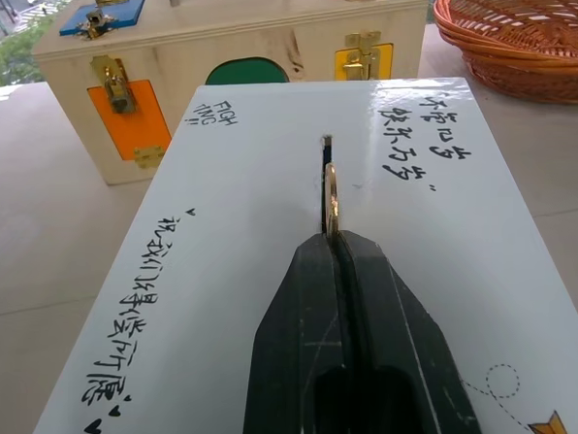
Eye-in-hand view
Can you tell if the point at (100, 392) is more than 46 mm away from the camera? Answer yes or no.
Yes
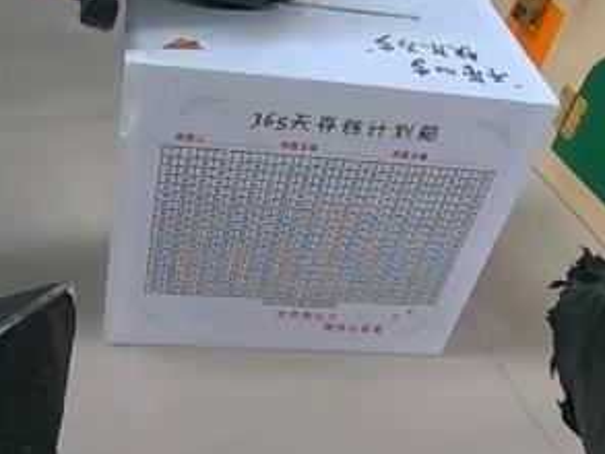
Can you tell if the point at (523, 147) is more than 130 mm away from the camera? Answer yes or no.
Yes
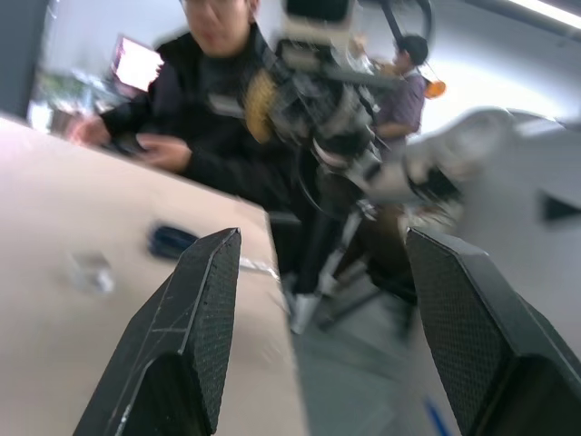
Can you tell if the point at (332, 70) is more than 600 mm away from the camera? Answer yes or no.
No
